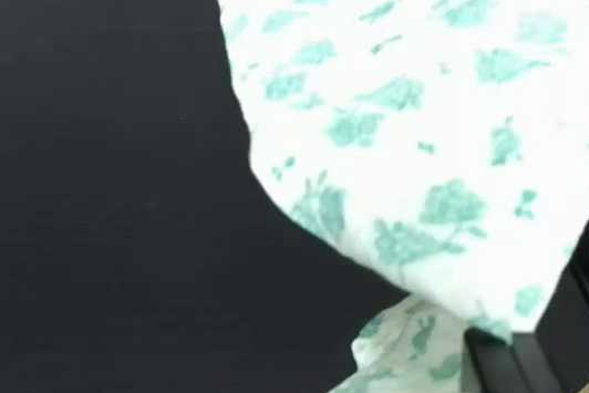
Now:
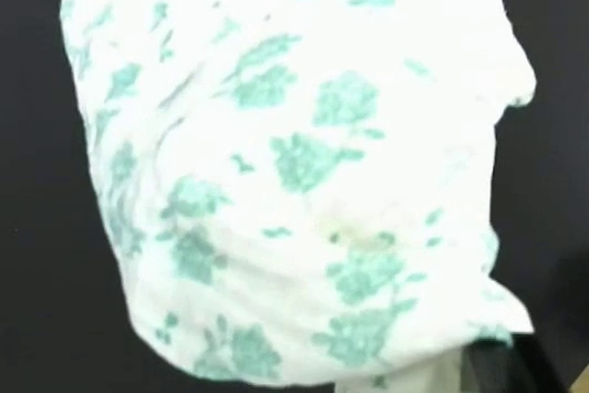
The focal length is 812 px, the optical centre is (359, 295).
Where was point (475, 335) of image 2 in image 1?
moved
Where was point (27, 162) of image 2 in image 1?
[200, 59]
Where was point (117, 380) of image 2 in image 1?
[243, 265]
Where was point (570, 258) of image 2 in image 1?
out of view
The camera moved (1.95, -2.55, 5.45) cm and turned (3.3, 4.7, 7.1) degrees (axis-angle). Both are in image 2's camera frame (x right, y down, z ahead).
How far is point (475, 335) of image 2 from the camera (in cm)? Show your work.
Match in image 1: it moved, so can't triangulate
Estimated depth ≈ 16.4 cm
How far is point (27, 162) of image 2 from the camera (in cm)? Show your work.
Match in image 1: (200, 59)
Lens distortion: small
Corrected for the turn = (200, 59) rotated by (-3.3, -4.7, -7.1) degrees = (107, 130)
Shift in x = 107 − 27 = 80 px
Pixels from centre = 107 − 359 = -252 px
Depth = (focal length × move right − pixels from centre × move ahead) / shift = (812 × 1.95 − (-252) × 5.45) / 80 = (1583.4 − (-1373.4)) / 80 = 2956.8 / 80 = 37.0 cm
